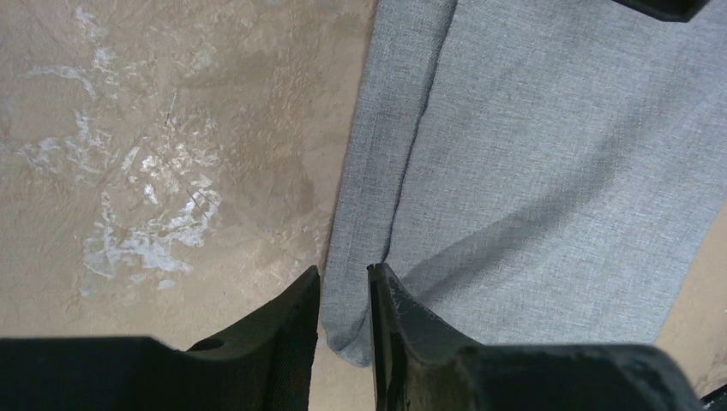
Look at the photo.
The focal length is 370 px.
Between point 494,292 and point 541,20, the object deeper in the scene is point 494,292.
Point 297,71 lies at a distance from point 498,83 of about 10.2 cm.
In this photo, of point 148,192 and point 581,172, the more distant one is point 581,172.
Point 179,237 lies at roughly 17.4 cm from the camera.
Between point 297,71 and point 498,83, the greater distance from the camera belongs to point 498,83.
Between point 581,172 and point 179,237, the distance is 22.8 cm.
